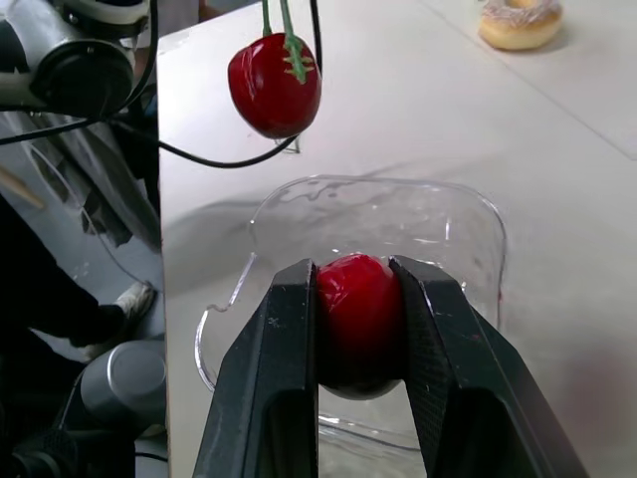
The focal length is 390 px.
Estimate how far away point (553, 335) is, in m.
0.231
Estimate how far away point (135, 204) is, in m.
1.079
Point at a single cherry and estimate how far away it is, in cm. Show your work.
Pixel: (358, 317)
Edge pixels: (360, 254), (362, 398)
Span in pixels = sqrt((362 - 360)**2 + (398 - 254)**2) = 144 px
Actual span ~ 3.1 cm
Distance from the camera = focal length * actual span / span in pixels = 390 * 3.1 / 144 = 8.4 cm
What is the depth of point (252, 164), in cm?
39.5
